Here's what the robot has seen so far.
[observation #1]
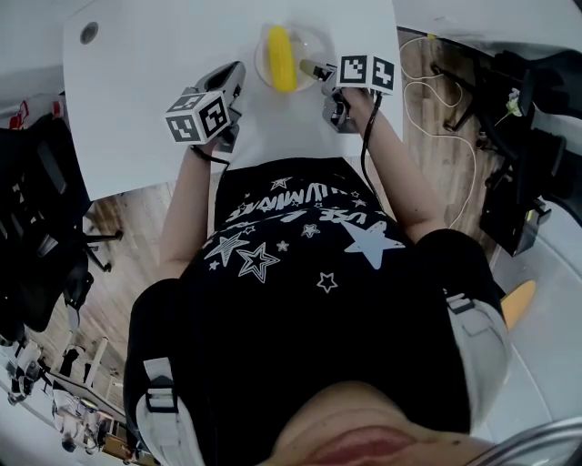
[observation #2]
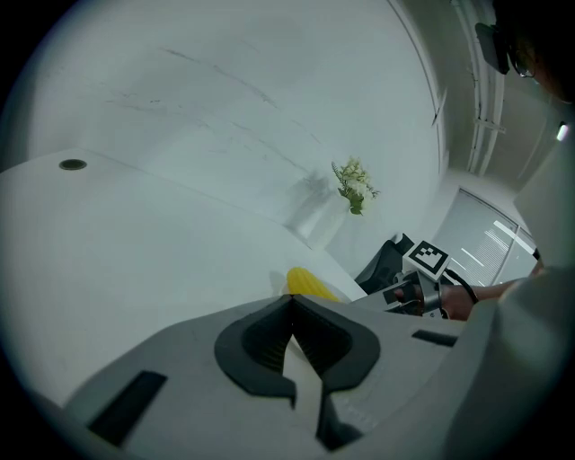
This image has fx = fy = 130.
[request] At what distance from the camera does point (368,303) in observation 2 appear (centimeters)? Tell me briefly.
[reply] About 17.2 cm.
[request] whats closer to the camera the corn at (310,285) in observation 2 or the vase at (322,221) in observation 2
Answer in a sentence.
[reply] The corn is nearer.
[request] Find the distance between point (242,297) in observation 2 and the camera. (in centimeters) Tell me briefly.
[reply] Close to 15.7 cm.
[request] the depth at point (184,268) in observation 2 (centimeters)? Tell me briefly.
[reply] Maybe 14.1 cm.
